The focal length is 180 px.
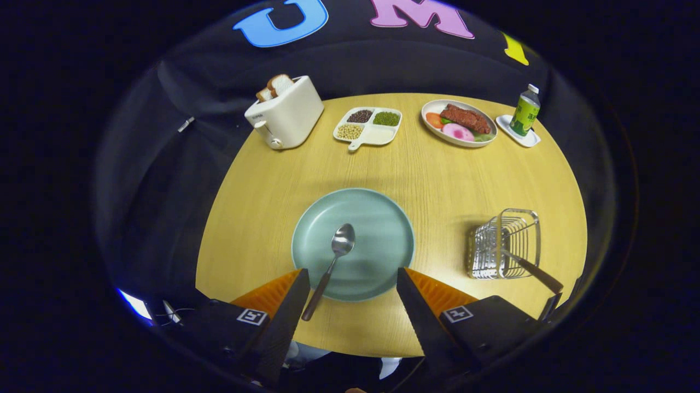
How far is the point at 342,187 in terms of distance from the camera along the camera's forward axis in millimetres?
342

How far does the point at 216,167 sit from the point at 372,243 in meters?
0.879

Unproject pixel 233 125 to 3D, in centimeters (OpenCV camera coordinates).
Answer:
(-58.8, -44.1, 64.7)

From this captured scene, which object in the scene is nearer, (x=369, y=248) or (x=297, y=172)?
(x=369, y=248)

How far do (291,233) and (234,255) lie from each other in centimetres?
16.8

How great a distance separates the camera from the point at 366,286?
0.791ft

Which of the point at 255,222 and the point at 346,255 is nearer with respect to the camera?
the point at 346,255

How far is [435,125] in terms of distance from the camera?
14.33 inches

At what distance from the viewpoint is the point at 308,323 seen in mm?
231

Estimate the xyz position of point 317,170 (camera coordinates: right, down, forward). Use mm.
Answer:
(-81, -85, 382)

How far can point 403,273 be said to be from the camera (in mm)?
134

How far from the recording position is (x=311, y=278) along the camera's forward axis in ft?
0.851

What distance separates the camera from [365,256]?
0.872 ft

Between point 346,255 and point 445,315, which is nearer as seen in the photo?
point 445,315

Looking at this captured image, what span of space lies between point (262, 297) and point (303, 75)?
2.307 ft

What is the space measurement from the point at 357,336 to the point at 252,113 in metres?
0.553

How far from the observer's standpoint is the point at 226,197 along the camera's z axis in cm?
42.0

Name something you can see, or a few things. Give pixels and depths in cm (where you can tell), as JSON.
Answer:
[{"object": "wire cutlery holder", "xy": [506, 243]}, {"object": "green bottle", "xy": [526, 111]}, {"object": "table", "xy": [437, 174], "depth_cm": 30.9}, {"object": "dark-handled utensil", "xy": [533, 270]}, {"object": "white toaster", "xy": [287, 112], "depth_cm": 34.1}, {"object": "pale green plate", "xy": [377, 218], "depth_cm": 28.8}]
